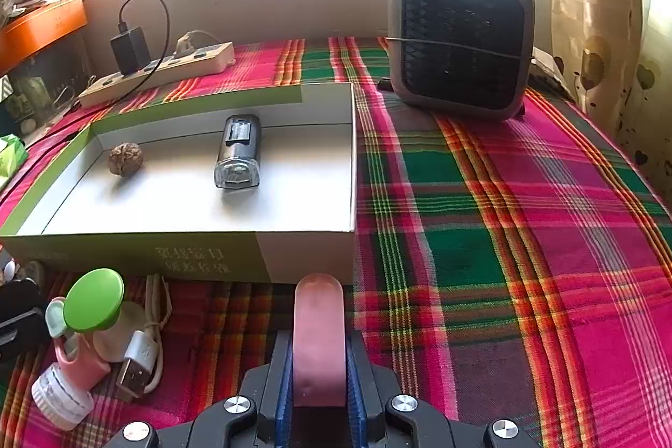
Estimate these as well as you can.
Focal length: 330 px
To bring the small grey heater at pixel (459, 38) horizontally closer to the pink rounded stick at pixel (319, 303), is moving it leftward in the image the wrong way?
=> no
If this image were displayed mirrored, would the part of the plaid cloth at pixel (528, 283) show up on the right or left half?
=> left
Which should a helper touch first if told to work through the objects from left to right in this photo, the pink rounded stick at pixel (319, 303) or the small grey heater at pixel (459, 38)?
=> the pink rounded stick
Trimming the image from the top edge downward, which of the pink rounded stick at pixel (319, 303) or the small grey heater at pixel (459, 38) stays visible longer?
=> the pink rounded stick
